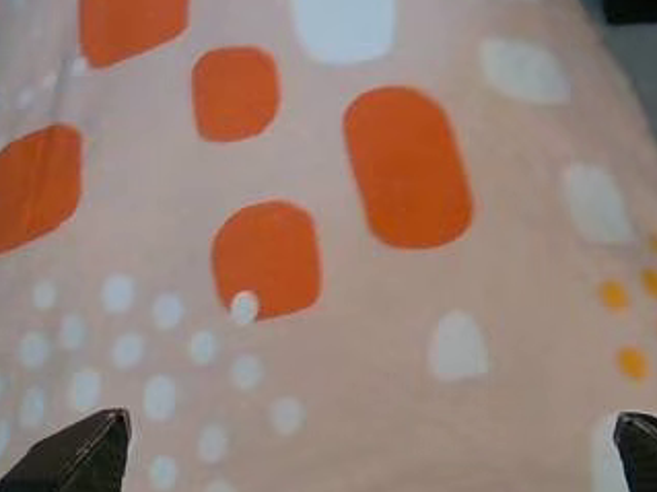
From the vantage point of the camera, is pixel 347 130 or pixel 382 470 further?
pixel 347 130

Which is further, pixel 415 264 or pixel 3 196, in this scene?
pixel 3 196

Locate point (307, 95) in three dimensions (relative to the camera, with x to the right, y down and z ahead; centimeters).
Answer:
(-1.0, -6.6, 38.8)

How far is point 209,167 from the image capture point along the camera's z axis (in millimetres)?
371

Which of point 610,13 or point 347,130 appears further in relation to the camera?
point 610,13

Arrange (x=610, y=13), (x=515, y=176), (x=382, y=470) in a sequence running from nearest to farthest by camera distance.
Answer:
(x=382, y=470) → (x=515, y=176) → (x=610, y=13)

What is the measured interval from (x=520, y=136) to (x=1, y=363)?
25.1cm

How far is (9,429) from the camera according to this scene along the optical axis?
33.9cm

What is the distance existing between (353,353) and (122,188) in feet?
0.417

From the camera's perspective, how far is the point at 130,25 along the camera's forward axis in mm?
412

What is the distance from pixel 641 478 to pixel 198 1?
0.355 meters

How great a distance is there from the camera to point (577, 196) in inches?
14.99

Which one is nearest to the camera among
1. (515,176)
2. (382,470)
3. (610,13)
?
(382,470)

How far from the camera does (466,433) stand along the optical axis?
12.69 inches

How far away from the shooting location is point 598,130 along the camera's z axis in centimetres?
41.1

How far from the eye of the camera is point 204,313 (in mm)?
340

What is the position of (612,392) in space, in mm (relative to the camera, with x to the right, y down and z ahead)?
(114, 60, 335)

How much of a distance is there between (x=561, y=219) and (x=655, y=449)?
274 mm

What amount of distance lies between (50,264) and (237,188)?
88 millimetres

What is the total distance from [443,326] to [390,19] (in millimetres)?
161

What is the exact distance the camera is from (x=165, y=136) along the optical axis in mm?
379

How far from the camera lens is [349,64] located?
0.398 meters

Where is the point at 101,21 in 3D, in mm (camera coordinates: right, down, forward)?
(-110, -107, 417)
